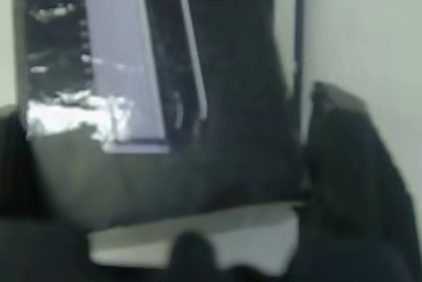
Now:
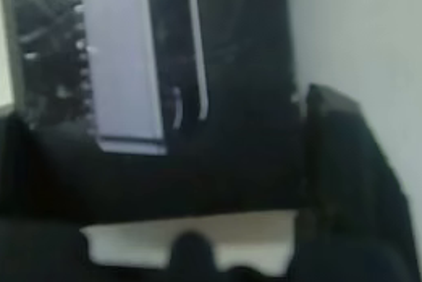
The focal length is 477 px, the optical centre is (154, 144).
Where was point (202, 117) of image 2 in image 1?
moved
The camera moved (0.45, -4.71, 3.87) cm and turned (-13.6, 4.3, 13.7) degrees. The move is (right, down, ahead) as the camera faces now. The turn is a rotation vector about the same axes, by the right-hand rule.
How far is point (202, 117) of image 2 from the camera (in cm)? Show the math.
Match in image 1: it moved, so can't triangulate
Estimated depth ≈ 9.0 cm
